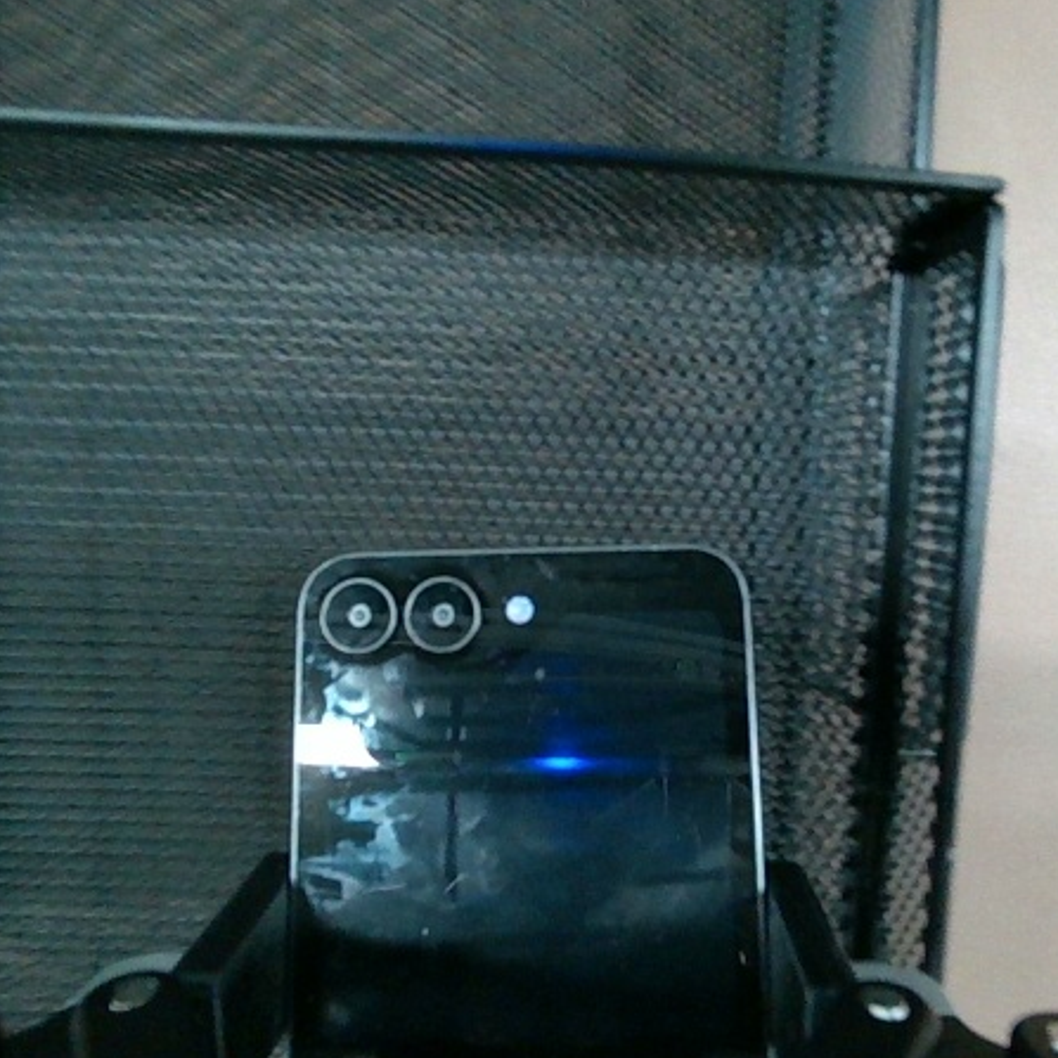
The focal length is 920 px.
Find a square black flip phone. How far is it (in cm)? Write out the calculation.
Pixel: (531, 855)
Opposite edges: (293, 826), (757, 820)
Size in pixels = sqrt((757 - 293)^2 + (826 - 820)^2) = 464 px
Real size ≈ 7.4 cm
Distance = focal length * real size / size in pixels = 920 * 7.4 / 464 = 14.7 cm
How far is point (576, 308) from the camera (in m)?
0.278
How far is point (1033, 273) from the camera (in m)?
0.285
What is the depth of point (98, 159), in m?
0.132
